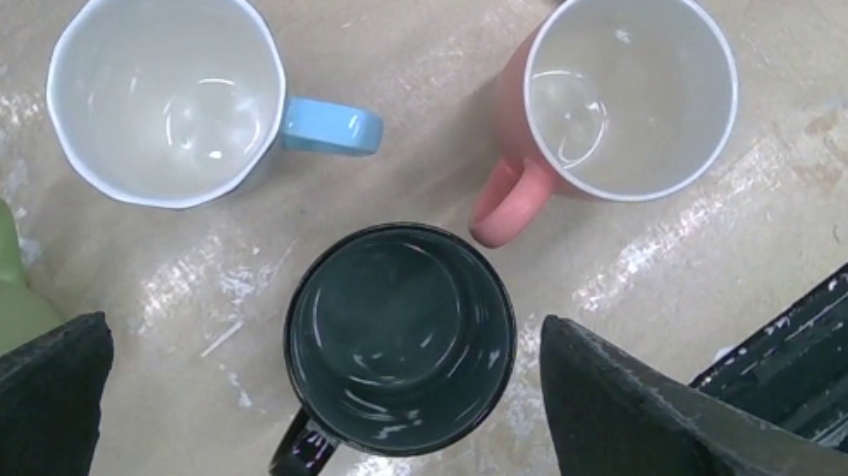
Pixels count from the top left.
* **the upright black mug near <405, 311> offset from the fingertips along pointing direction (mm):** 123
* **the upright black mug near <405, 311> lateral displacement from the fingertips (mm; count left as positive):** -28
